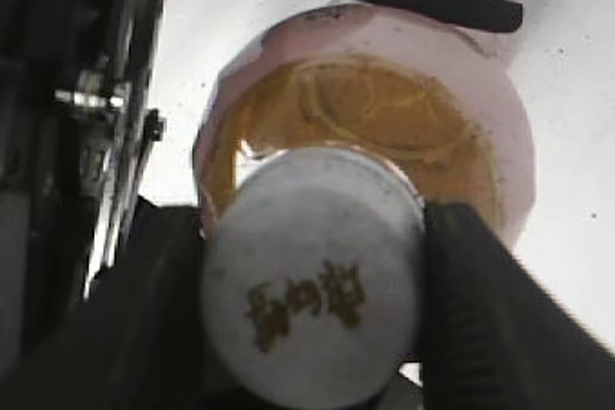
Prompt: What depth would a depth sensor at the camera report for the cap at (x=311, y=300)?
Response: I'd estimate 11 cm.

